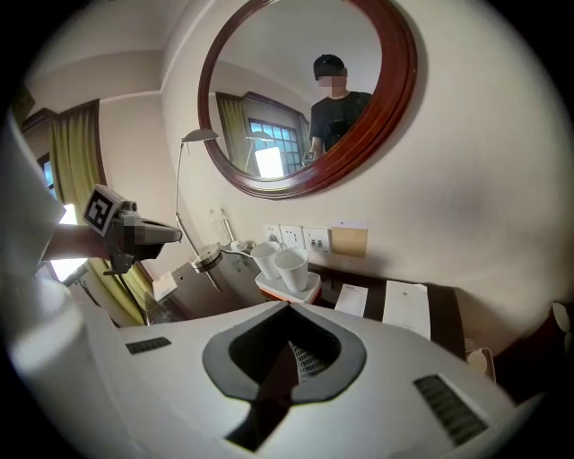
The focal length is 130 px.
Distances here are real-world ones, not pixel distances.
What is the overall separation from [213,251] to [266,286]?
42.8 centimetres

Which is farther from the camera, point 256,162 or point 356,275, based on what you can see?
point 256,162

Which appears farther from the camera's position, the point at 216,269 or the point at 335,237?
the point at 216,269

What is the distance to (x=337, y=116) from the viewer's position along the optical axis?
23.2 centimetres

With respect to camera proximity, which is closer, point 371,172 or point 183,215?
point 371,172

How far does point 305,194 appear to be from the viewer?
1.166 feet

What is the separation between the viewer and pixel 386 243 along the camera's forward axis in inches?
12.12

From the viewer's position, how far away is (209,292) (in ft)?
1.416

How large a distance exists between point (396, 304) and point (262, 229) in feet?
1.731

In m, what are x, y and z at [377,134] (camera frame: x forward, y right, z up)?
(0.199, 0.169, 0.189)

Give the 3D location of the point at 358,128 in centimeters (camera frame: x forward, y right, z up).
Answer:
(21.4, 13.8, 21.0)

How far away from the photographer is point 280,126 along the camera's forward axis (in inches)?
12.59

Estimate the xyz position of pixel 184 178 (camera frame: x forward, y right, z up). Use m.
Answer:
(0.860, -0.829, 0.424)

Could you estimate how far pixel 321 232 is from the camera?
404 mm

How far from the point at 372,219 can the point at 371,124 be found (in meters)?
0.214

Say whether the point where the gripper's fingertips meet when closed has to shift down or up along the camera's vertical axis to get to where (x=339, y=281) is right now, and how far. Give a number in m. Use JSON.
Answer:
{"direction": "down", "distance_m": 0.096}

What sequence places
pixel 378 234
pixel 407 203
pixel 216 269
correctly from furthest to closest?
pixel 216 269 → pixel 378 234 → pixel 407 203

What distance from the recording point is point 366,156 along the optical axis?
0.234 m

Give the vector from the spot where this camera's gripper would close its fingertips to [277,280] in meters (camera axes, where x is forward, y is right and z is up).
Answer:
(0.279, -0.029, -0.088)

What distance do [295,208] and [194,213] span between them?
1017 mm

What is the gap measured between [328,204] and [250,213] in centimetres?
34.7

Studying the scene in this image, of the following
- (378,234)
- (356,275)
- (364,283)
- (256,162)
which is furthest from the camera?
(256,162)

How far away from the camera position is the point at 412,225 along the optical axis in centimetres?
25.2

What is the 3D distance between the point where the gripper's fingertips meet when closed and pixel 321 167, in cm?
29.4

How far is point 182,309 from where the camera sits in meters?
0.363

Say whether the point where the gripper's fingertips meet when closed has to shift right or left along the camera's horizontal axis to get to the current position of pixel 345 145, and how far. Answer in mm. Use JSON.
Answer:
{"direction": "right", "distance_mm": 126}

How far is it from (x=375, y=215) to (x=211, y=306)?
0.553 metres
